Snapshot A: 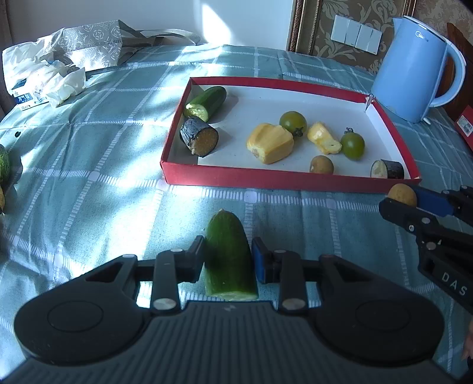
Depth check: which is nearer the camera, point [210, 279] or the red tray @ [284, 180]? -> Point [210, 279] is closest.
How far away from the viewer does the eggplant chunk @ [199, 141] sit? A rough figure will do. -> Its depth is about 23 cm.
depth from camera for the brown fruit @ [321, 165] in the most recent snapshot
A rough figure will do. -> Close to 22 cm.
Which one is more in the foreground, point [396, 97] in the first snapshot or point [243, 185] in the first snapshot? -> point [243, 185] in the first snapshot
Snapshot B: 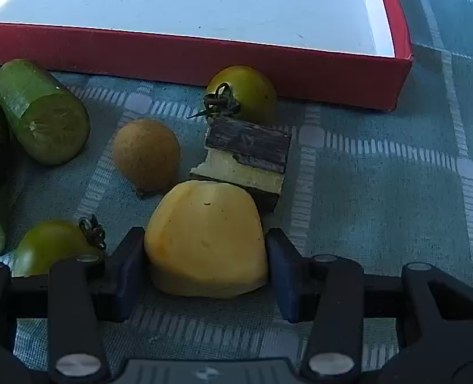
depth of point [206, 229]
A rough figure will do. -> I'd estimate 13 cm.
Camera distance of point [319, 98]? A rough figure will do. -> The depth is 22 cm.
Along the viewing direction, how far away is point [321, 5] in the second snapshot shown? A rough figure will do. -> That's 28 cm.
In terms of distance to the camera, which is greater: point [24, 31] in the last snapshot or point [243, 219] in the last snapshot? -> Point [24, 31] in the last snapshot.
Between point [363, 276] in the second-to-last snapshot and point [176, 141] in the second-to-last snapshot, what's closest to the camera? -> Point [363, 276] in the second-to-last snapshot.
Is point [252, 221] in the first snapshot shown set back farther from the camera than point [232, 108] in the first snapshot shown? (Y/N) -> N
